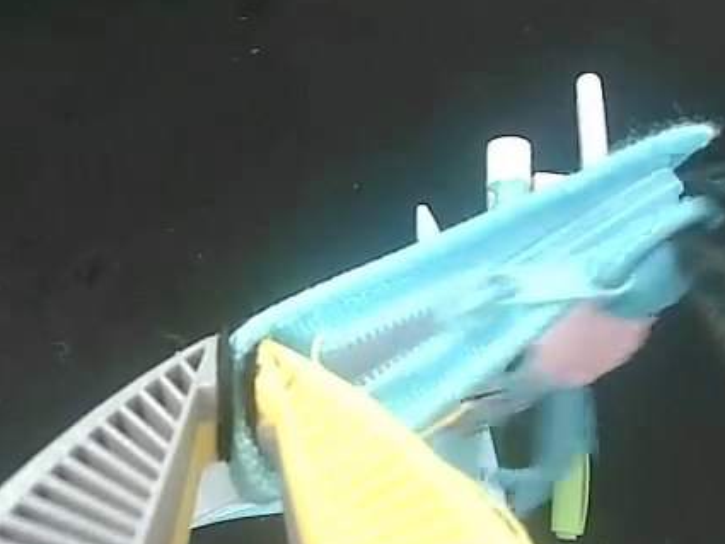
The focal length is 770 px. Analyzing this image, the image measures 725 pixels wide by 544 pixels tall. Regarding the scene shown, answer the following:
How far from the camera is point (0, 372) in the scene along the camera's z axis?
0.29 metres

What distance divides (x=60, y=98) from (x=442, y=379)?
23.3 centimetres

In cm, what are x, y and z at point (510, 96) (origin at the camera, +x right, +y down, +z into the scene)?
(6.6, -7.8, 34.9)

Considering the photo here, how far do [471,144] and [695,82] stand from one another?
10.9 cm

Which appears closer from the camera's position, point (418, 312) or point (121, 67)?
point (418, 312)

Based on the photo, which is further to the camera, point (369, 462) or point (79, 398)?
point (79, 398)

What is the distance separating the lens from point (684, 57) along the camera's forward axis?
365 mm

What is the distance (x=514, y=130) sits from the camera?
34.5 cm

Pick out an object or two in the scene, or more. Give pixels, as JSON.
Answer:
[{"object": "white-capped marker", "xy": [510, 164]}, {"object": "pouch", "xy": [461, 282]}, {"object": "green pen", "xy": [567, 498]}]

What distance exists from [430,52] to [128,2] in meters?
0.14

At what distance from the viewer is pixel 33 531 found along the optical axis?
0.09 metres

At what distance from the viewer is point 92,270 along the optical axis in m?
0.31

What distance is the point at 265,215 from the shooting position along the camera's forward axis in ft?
1.05

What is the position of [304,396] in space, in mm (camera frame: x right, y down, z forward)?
(-9, 18, 114)

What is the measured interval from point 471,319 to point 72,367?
19.3cm

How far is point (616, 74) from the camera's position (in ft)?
1.17

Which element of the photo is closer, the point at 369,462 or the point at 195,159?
the point at 369,462

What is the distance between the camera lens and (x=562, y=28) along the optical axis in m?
0.36
